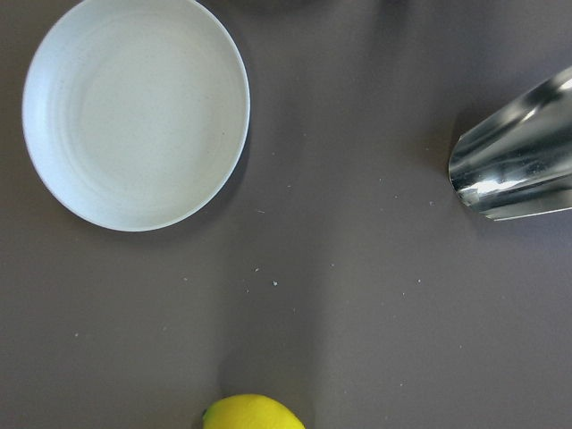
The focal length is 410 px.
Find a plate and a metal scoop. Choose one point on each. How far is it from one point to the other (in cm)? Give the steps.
Plate: at (135, 112), depth ≈ 36.6 cm
Metal scoop: at (514, 161), depth ≈ 30.7 cm
Difference across the image ≈ 30.8 cm
Depth difference = 36.6 - 30.7 = 5.9 cm
Distance = √(difference across the image² + depth difference²) = √(30.8² + 5.9²) = 31.4 cm
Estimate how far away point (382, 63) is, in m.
0.334
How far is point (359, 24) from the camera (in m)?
0.336
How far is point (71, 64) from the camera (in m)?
0.368
